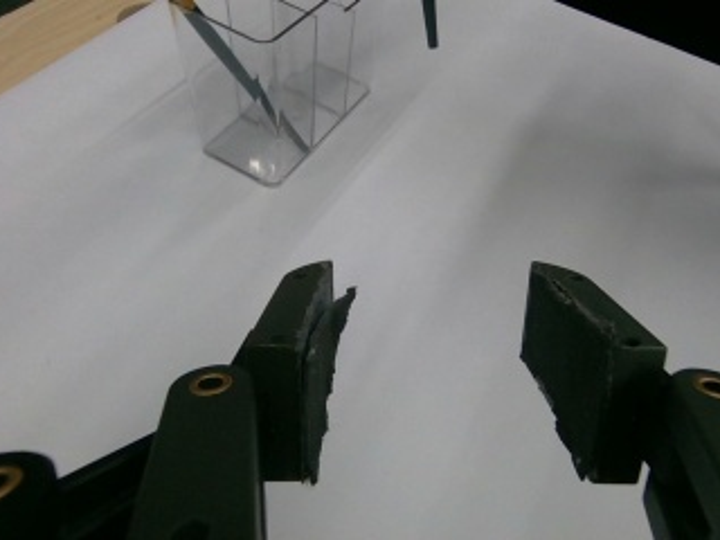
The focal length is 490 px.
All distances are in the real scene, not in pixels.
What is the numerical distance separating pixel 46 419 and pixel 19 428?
11 millimetres

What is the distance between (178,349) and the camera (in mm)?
253

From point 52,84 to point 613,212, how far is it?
397 mm

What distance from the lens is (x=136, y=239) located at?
0.285 meters

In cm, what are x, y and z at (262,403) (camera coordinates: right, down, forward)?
(-1.5, 2.0, 7.6)

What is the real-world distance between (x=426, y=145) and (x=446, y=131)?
23 mm

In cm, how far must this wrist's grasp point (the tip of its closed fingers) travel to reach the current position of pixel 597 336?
4.4

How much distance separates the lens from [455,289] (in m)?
0.287

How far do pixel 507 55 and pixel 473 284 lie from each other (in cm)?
24.0

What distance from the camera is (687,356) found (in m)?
0.277

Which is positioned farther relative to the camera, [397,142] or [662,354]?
[397,142]

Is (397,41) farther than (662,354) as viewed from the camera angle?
Yes

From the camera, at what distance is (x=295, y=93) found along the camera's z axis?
0.274 metres

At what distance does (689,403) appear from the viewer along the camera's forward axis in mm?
61

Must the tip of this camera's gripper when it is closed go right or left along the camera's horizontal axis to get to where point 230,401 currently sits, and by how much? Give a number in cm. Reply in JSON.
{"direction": "left", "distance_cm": 3.4}

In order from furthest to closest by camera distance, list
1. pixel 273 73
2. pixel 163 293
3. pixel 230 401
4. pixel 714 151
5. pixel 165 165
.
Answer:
1. pixel 714 151
2. pixel 165 165
3. pixel 163 293
4. pixel 273 73
5. pixel 230 401

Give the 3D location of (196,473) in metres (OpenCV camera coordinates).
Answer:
(-0.018, 0.023, 0.055)

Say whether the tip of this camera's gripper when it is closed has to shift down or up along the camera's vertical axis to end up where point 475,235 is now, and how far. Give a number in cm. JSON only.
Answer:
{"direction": "up", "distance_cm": 3.0}

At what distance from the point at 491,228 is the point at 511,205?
26 millimetres

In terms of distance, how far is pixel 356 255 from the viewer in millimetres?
292

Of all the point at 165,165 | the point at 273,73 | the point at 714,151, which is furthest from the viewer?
the point at 714,151

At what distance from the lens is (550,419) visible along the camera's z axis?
250mm

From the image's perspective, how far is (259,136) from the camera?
0.280m

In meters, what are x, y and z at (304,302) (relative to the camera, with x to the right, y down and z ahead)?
(-0.009, 0.006, 0.087)

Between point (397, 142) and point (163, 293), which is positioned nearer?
point (163, 293)

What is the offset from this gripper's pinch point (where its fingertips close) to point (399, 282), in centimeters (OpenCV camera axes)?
(0.7, 0.0, 17.2)

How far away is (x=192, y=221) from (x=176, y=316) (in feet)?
0.203
